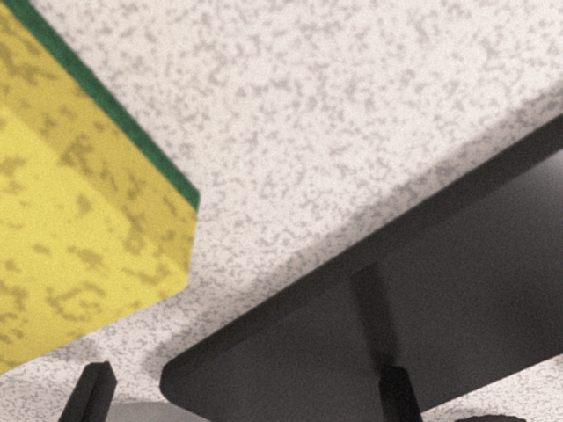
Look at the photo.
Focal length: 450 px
(1) Depth-wise, the spot at pixel column 193, row 265 or the spot at pixel column 131, row 372: which comes first?
Solution: spot at pixel column 193, row 265
(2) Can you tell me whether the spot at pixel column 490, row 143 or the spot at pixel column 464, row 316 is closer to the camera?
Solution: spot at pixel column 490, row 143
(3) Tell me how far into the scene the phone at column 402, row 305 sits, measured from the camera. [cm] Leave out the unit.
Solution: 11.3
(4) what is distance of the spot at pixel column 534, row 92 to the camera
[cm] Leave out the unit.
Solution: 8.8
(5) what depth is the spot at pixel column 179, row 324 at
[cm] Leave out the unit.
Solution: 12.7
